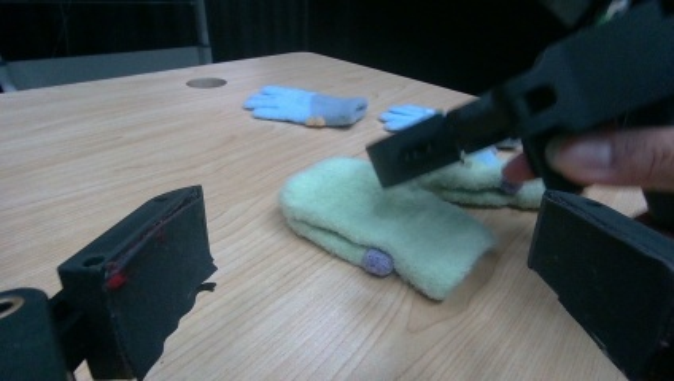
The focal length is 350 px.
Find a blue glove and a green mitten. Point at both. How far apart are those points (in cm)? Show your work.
Blue glove: pixel (298, 107), depth ≈ 35.9 cm
Green mitten: pixel (395, 226), depth ≈ 18.3 cm
Difference in the image plane ≈ 12.8 cm
Depth difference = 35.9 - 18.3 = 17.6 cm
Straight-line distance = √(difference in the image plane² + depth difference²) = √(12.8² + 17.6²) = 21.8 cm
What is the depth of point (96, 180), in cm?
23.7
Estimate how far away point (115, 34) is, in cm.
152.2
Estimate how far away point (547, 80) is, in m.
0.11
